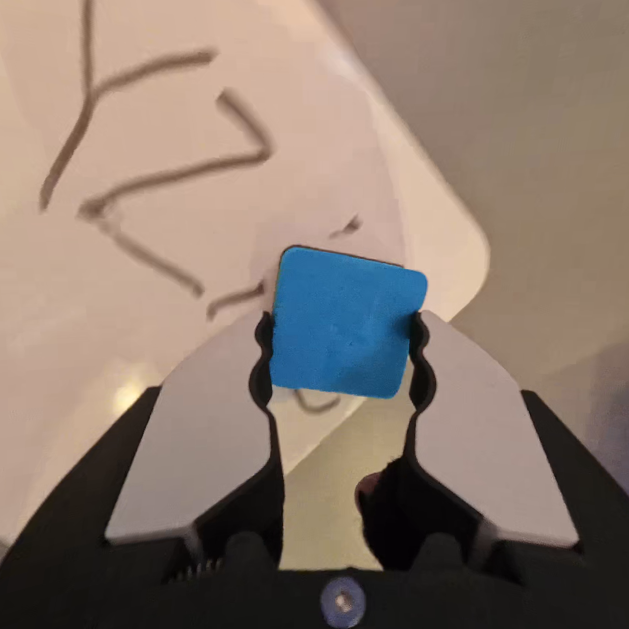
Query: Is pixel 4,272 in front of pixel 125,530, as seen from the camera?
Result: No
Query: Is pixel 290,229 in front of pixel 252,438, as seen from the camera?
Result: No
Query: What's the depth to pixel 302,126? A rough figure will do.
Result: 0.13 m
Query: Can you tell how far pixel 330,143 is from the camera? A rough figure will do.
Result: 0.14 m
